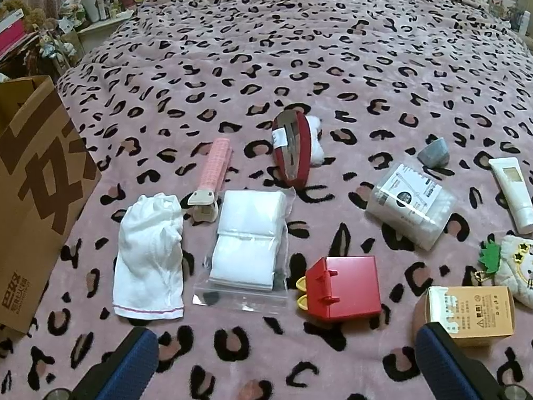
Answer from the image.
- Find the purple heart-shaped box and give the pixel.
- I don't see a purple heart-shaped box.
